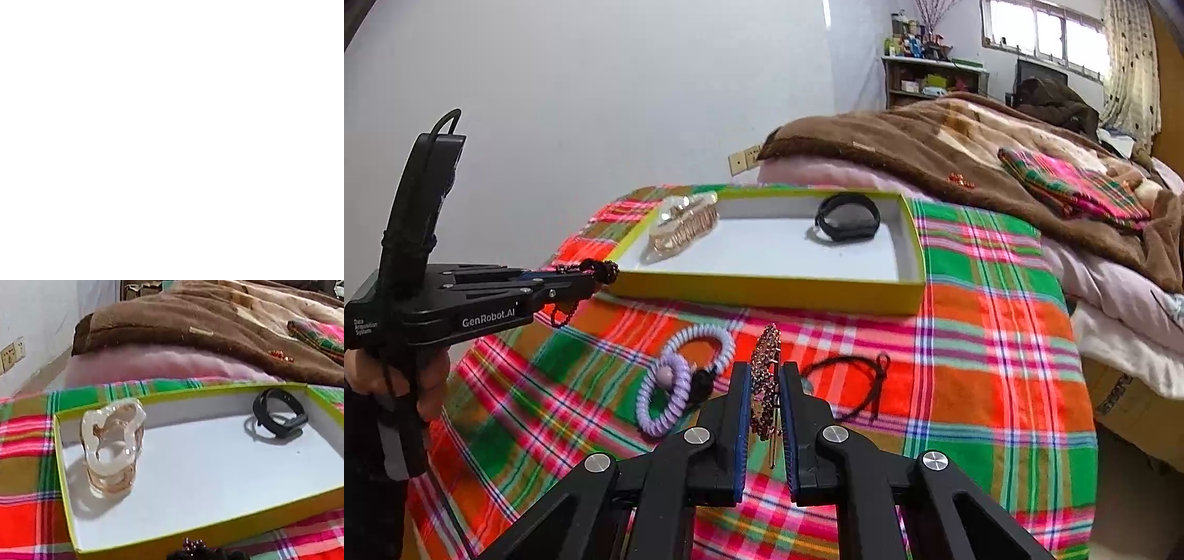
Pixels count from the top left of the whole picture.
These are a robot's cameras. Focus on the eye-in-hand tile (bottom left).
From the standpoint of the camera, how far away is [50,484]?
0.238 metres

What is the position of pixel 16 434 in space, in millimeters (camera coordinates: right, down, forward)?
(-155, 7, 287)

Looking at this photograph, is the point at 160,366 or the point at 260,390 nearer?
the point at 260,390

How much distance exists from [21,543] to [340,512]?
0.831 ft

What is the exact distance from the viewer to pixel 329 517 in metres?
0.225

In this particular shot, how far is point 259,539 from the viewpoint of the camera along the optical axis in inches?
7.99

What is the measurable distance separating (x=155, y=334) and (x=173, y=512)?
0.364 meters

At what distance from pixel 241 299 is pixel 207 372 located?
19.32 inches

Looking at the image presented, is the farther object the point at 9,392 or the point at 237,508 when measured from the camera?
the point at 9,392

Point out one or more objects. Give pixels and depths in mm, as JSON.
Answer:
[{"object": "tray", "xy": [225, 532], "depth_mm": 184}]

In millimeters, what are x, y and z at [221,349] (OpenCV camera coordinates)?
(80, -120, 515)

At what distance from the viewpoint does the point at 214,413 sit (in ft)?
1.070

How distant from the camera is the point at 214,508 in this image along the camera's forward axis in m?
0.223

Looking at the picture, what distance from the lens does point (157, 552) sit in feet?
0.556

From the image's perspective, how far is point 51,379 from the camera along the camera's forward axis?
1.510m

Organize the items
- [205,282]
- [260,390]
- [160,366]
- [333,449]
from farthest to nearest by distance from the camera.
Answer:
[205,282] > [160,366] > [260,390] > [333,449]

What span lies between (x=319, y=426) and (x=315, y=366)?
0.991 ft

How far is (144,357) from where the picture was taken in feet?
1.664
